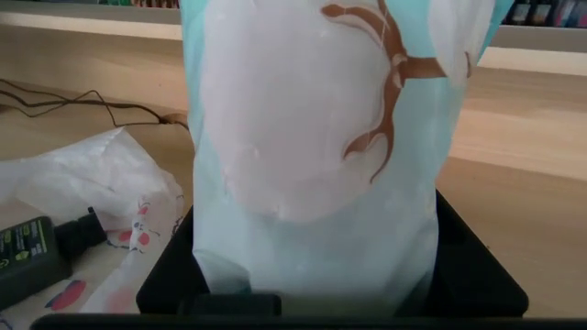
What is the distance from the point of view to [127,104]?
20.91 inches

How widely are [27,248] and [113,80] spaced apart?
378 mm

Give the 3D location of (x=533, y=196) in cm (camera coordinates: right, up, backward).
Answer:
(26.6, -3.1, -32.9)

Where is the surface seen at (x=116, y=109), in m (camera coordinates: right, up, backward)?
(-0.306, 0.103, -0.517)

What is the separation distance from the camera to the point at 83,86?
1.882ft

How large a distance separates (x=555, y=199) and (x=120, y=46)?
0.630 meters

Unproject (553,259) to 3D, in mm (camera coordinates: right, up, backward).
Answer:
(232, -81, -265)

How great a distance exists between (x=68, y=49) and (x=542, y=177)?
75.0cm

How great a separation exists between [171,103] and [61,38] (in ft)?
0.745

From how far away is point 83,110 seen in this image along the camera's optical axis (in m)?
0.511

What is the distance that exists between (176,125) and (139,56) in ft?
0.416

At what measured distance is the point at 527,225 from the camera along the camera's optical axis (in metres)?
0.297

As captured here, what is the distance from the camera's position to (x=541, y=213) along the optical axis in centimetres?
30.9

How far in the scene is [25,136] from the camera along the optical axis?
456mm

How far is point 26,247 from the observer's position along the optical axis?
0.248m

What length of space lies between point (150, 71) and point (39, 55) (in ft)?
0.887

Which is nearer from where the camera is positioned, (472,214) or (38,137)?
(472,214)

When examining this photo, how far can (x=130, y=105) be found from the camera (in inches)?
20.78

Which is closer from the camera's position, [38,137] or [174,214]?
[174,214]

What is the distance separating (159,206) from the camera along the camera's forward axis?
0.286 metres

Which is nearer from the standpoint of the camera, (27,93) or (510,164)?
(510,164)
